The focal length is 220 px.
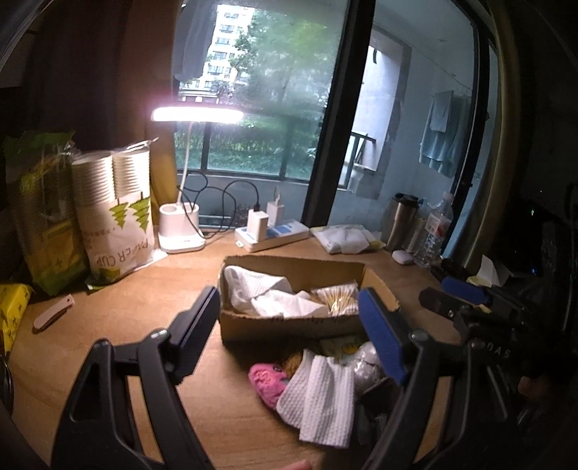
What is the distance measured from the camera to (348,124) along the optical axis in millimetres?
589

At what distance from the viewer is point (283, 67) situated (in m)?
0.502

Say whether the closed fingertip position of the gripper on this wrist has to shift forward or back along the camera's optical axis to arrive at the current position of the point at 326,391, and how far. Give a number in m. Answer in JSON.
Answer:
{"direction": "forward", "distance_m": 0.053}

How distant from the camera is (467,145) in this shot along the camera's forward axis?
798 millimetres

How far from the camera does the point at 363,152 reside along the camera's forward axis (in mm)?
2304

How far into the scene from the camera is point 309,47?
0.483 metres

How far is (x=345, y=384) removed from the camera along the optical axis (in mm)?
195

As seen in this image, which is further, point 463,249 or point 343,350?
point 463,249

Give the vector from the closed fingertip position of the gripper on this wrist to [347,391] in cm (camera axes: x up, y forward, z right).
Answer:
(-13.5, 5.5, 6.5)

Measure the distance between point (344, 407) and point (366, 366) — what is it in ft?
0.211

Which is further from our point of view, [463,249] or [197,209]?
[463,249]

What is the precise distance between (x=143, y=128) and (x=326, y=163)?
1.638 feet

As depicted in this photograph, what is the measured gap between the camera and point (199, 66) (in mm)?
426

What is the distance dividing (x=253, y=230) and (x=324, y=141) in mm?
364

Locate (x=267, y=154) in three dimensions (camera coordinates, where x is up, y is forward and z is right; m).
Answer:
(0.234, 0.630, -0.056)

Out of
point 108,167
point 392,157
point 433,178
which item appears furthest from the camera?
point 392,157

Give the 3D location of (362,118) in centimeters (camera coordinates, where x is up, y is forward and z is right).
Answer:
(115.1, 193.2, 76.7)

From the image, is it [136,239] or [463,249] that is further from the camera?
[463,249]

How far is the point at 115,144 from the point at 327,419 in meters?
0.554

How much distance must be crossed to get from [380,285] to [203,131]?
0.562 metres

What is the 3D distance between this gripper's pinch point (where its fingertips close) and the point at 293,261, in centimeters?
24.3

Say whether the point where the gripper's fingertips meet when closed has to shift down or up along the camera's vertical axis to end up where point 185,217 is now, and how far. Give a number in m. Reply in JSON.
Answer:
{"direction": "up", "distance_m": 0.068}

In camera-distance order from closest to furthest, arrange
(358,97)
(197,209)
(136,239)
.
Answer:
(136,239)
(197,209)
(358,97)

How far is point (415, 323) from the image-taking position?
13.98 inches

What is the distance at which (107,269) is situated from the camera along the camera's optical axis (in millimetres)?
278

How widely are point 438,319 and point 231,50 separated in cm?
82.5

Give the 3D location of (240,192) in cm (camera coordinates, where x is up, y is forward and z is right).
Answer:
(12.0, 64.6, -13.7)
